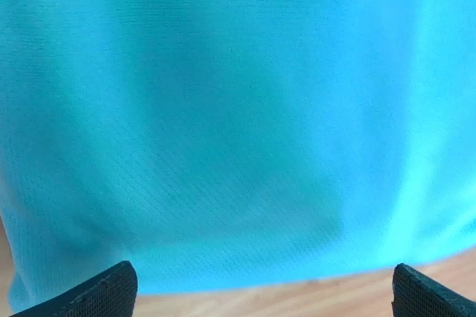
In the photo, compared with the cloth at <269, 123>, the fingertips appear lower.
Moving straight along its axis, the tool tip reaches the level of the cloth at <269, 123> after 1.8 inches.
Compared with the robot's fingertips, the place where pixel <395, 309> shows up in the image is lower.
